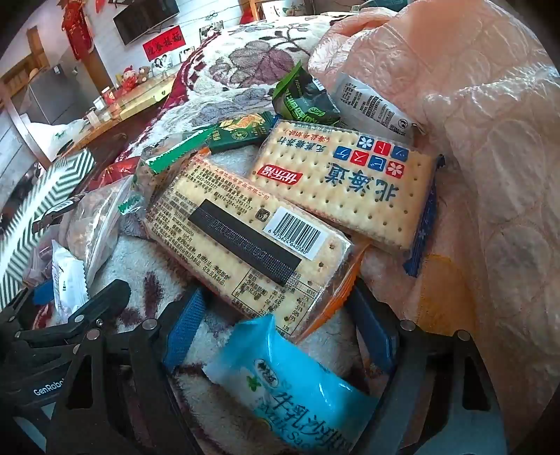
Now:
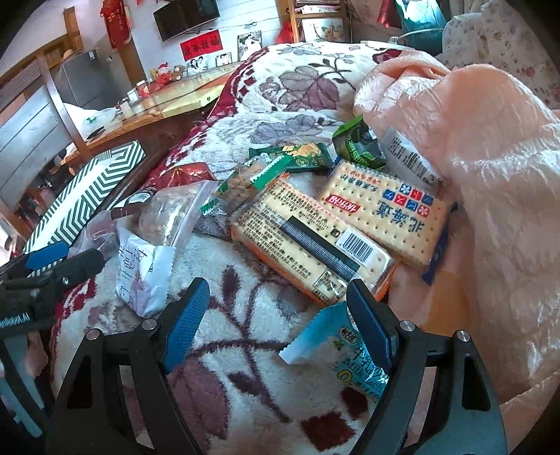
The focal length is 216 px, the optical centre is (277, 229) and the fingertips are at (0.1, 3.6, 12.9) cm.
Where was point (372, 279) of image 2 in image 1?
[321, 279]
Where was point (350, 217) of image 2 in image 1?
[289, 191]
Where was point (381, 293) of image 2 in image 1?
[342, 296]
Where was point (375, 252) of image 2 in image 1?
[324, 236]
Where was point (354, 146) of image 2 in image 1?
[295, 102]
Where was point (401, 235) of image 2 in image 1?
[364, 208]
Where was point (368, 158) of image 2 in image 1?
[315, 115]
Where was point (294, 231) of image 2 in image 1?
[205, 220]
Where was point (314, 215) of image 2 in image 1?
[234, 195]
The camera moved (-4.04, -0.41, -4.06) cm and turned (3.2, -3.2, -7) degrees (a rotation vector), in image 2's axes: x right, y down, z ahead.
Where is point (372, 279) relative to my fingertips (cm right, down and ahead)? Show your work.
In image 1: (321, 279)
Lens distortion: too large to triangulate
Estimated depth ≈ 12.7 cm
Right of the camera ≈ 6.1 cm
Down from the camera ≈ 3.3 cm
From the fingertips = (right, down, depth) - fingertips = (6.1, 3.3, 12.7) - (0.1, 3.6, 12.9) = (6.0, -0.3, -0.2) cm
Between the fingers? no
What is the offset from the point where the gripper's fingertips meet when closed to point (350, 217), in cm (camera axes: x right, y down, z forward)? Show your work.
In image 1: (289, 191)
Lens distortion: small
With the camera's turn undone = (289, 191) rotated by (-3.2, 3.2, 7) degrees = (305, 206)
Disparity in x = 305 - 350 = -45 px
Pixels from centre = 305 - 277 = 28 px
Depth = (focal length · move right - pixels from centre · move ahead) / disparity = (216 · (-4.04) - 28 · (-4.06)) / (-45) = (-872.64 - (-113.68)) / (-45) = -758.96 / (-45) = 16.9 cm
Right of the camera ≈ 6.0 cm
Down from the camera ≈ -0.9 cm
From the fingertips = (right, down, depth) - fingertips = (6.0, -0.9, 16.9) - (0.1, 3.6, 12.9) = (5.9, -4.5, 4.0) cm
Between the fingers? no
